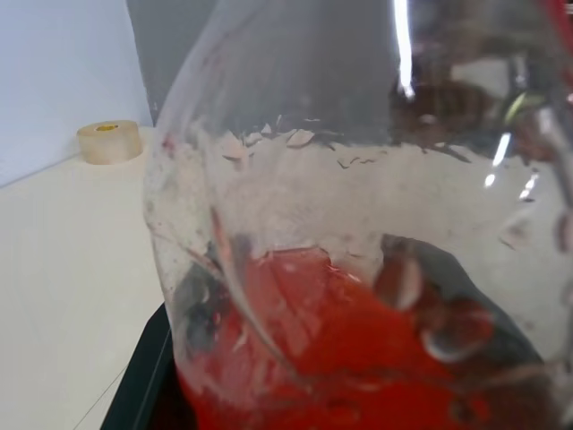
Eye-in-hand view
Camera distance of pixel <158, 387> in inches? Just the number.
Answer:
2.4
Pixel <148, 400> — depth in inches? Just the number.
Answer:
2.4
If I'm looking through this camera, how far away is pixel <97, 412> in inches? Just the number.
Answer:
8.9
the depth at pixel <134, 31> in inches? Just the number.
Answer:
32.6
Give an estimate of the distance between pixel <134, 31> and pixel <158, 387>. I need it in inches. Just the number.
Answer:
37.7
